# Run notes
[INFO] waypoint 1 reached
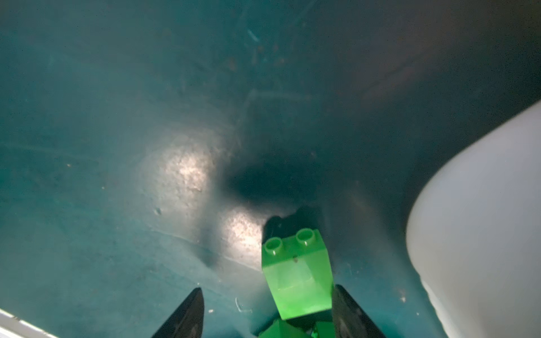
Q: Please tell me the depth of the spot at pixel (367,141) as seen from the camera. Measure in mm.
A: 83
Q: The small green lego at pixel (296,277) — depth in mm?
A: 92
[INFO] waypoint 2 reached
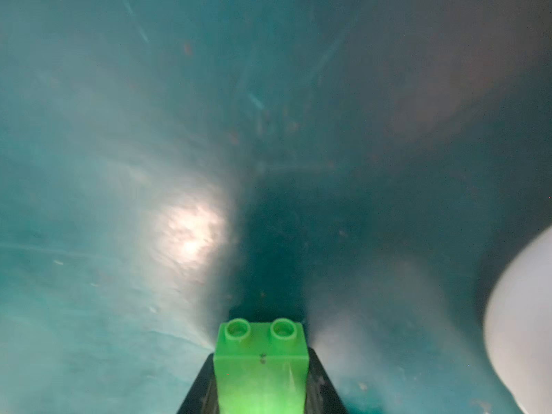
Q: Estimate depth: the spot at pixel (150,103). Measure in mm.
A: 70
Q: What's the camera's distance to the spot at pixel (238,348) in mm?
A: 75
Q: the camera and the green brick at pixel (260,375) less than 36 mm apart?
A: No.
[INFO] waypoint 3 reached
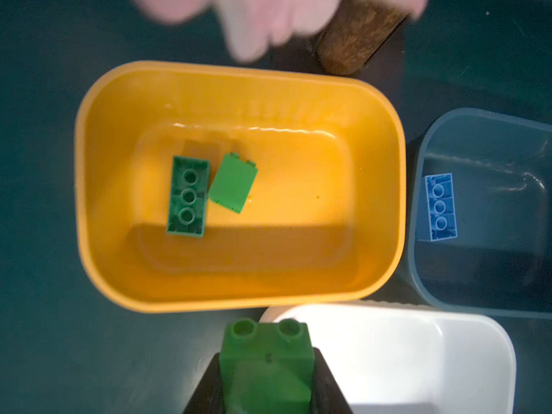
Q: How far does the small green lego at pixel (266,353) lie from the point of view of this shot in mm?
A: 71
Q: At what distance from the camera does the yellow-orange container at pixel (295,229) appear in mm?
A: 240
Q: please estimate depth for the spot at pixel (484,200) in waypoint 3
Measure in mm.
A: 290
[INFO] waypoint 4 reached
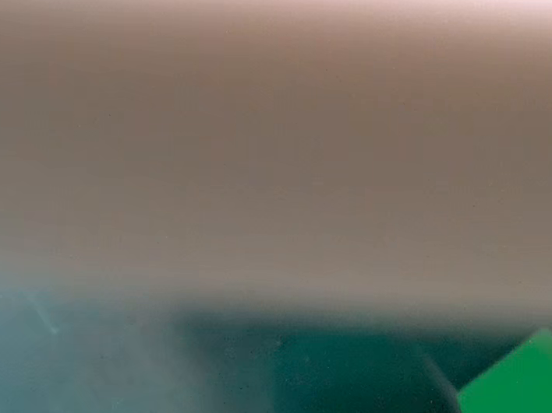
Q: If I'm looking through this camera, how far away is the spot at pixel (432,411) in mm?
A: 91
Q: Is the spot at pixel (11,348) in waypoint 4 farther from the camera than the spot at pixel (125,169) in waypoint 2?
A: Yes.
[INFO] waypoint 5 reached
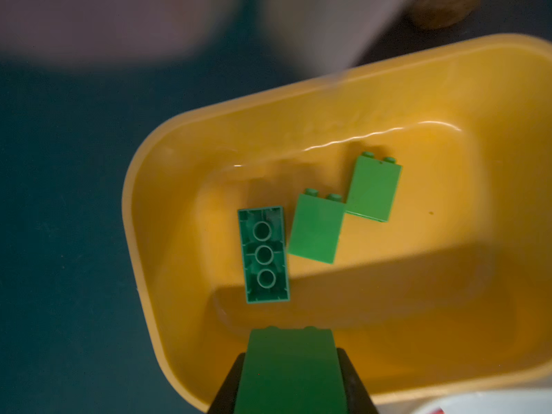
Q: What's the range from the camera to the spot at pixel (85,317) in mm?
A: 210
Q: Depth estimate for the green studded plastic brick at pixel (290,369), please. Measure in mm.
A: 72
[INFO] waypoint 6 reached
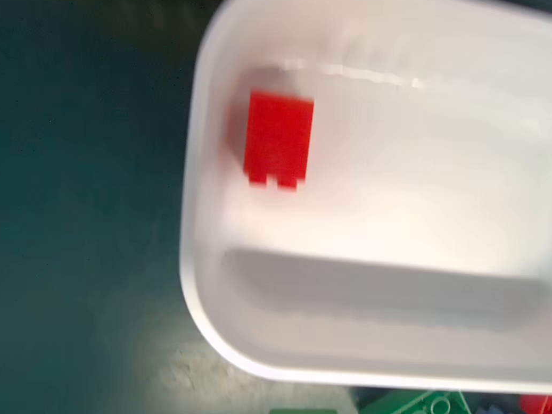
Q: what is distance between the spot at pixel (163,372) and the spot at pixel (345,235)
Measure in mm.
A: 135
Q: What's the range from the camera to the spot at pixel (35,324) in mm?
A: 216
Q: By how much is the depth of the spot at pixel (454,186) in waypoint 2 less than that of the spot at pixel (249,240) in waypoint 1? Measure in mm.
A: 24
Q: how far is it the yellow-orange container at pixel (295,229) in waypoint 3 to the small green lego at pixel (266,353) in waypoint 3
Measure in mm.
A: 171
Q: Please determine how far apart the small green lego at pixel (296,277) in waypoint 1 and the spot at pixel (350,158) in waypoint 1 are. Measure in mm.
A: 58
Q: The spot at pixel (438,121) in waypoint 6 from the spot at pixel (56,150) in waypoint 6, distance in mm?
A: 219
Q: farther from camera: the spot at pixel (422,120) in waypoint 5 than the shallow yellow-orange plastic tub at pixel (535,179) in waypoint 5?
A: Yes.
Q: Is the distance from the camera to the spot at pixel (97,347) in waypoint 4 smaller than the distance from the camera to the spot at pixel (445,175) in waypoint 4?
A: No.
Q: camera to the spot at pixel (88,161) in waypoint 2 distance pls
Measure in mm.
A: 73
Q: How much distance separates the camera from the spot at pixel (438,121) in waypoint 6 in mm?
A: 214
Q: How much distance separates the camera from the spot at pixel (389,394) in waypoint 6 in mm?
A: 228
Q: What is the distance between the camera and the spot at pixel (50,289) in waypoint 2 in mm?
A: 86
